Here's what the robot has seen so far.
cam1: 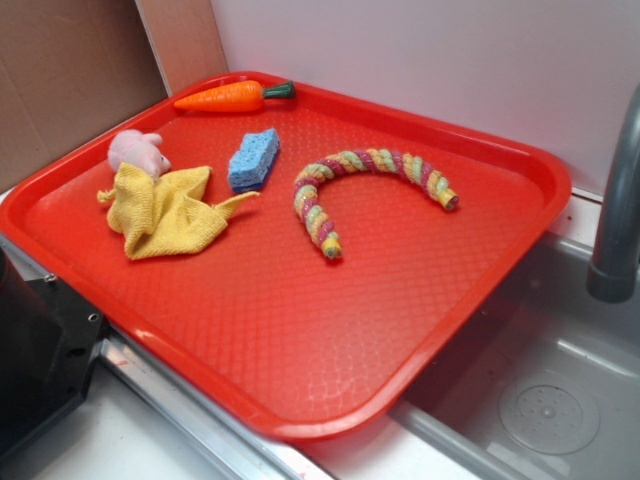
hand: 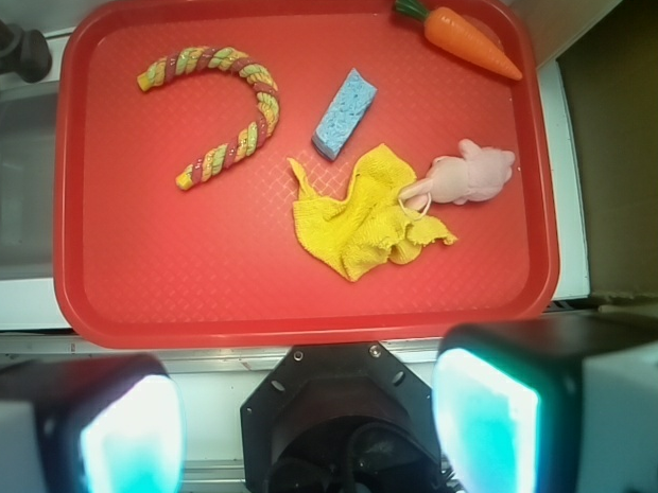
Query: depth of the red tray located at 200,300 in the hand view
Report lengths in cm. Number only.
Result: 28.1
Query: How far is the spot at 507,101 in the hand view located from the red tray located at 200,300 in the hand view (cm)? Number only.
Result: 32.1
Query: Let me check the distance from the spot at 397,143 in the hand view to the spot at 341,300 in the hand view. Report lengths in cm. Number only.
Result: 14.2
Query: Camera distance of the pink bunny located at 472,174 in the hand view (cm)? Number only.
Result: 27.4
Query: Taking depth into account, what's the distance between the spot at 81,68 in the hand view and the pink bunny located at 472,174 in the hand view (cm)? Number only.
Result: 34.5
